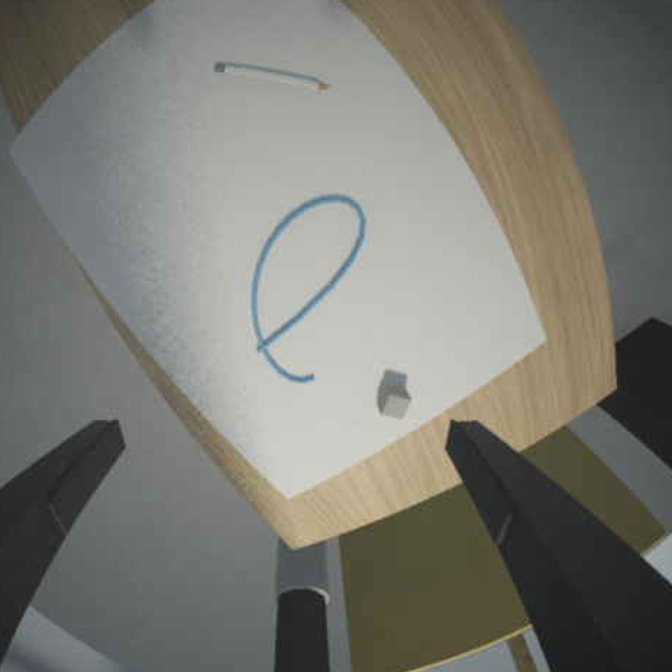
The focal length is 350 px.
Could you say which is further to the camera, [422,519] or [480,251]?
[422,519]

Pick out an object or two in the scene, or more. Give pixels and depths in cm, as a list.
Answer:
- pencil (270, 76): 24.3 cm
- cube (393, 401): 33.0 cm

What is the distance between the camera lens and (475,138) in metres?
0.281

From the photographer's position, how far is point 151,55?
0.226 metres

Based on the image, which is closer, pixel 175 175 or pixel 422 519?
pixel 175 175

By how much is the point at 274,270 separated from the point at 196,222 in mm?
84

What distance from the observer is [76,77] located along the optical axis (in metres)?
0.218

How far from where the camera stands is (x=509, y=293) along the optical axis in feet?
1.085

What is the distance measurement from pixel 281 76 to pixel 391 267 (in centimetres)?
20.1

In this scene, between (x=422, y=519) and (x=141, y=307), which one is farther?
(x=422, y=519)

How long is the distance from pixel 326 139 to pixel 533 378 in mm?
337

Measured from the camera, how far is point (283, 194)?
0.286 m

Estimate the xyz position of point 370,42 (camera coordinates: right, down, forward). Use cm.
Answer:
(3.6, -27.1, 24.4)

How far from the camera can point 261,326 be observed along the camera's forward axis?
1.055 feet

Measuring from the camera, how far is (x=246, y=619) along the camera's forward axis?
190.0 cm

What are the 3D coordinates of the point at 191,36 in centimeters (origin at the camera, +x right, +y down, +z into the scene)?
(-12.7, -28.5, 22.5)

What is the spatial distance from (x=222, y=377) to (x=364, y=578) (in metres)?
0.479

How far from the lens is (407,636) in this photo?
0.393 m
